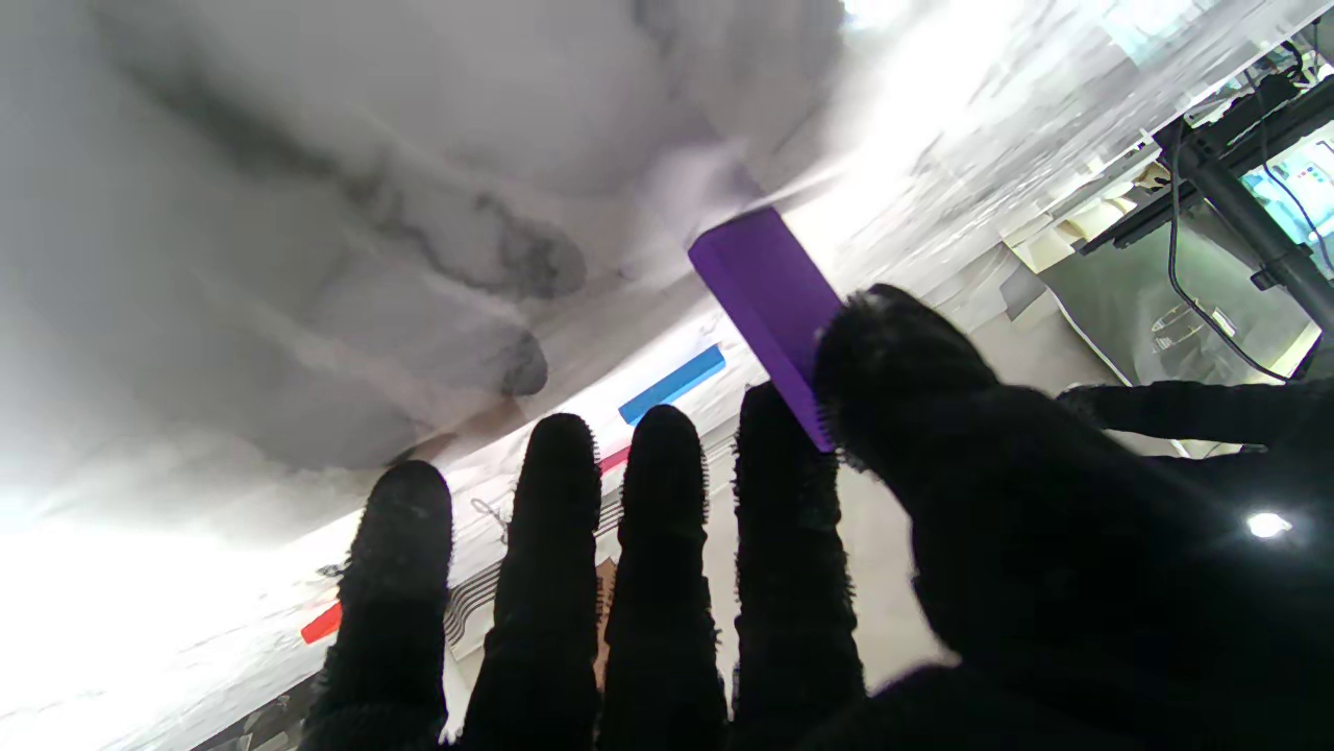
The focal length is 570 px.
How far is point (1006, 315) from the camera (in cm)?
102.2
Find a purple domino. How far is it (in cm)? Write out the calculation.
Position in the image: (757, 269)
Opposite edges: (754, 351), (837, 295)
Size in the image = √((837 - 754)² + (351 - 295)²) = 100 px
Physical size ≈ 1.7 cm
Distance = focal length · physical size / size in the image = 570 · 1.7 / 100 = 9.7 cm
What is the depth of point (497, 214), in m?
0.063
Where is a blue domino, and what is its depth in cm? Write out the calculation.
Position in the image: (706, 363)
Opposite edges: (624, 418), (722, 354)
Size in the image = √((722 - 624)² + (418 - 354)²) = 117 px
Physical size ≈ 4.3 cm
Distance = focal length · physical size / size in the image = 570 · 4.3 / 117 = 20.9 cm
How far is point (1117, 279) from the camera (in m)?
1.110
